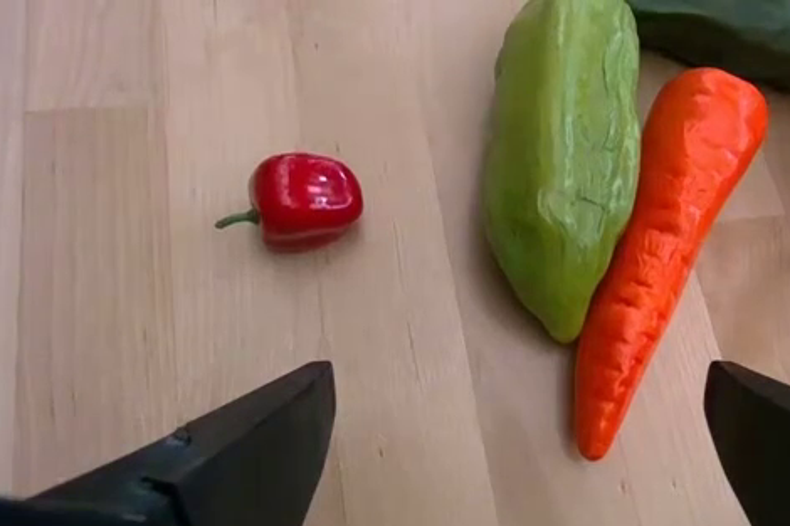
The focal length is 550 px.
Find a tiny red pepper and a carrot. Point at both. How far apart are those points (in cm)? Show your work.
Tiny red pepper: pixel (305, 197), depth ≈ 17.1 cm
Carrot: pixel (663, 254), depth ≈ 17.6 cm
Gap in the image plane ≈ 11.5 cm
Depth gap = 17.6 − 17.1 = 0.5 cm
Straight-line distance = √(gap in the image plane² + depth gap²) = √(11.5² + 0.5²) = 11.5 cm
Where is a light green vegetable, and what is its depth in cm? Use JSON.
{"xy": [562, 152], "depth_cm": 16.5}
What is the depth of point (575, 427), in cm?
18.0
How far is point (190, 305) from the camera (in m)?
0.181
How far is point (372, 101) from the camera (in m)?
0.213
